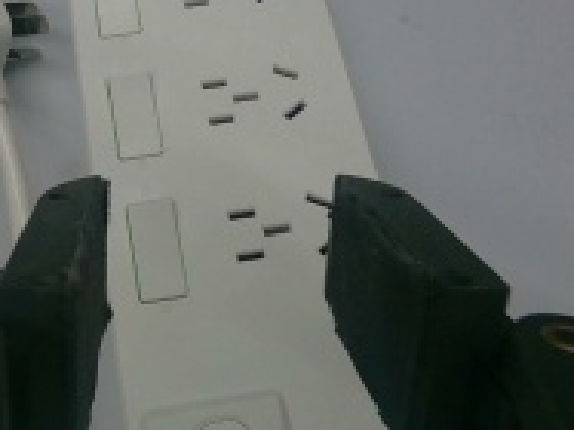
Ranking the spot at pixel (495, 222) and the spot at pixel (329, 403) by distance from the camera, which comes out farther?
The spot at pixel (495, 222)
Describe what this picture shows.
Two dark gripper fingers are positioned over a white power strip with several slotted outlets, lying on a plain pale surface.
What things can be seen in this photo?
A white power strip, dark gripper fingers, part of a plug and a white cord
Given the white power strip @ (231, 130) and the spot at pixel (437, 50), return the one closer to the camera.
The white power strip @ (231, 130)
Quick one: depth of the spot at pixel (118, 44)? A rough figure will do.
21 centimeters
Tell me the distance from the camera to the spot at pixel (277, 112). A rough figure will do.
21 centimeters
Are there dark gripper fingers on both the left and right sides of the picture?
Yes, on both sides.
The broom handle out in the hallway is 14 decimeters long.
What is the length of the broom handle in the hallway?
The broom handle is 14 decimeters long.
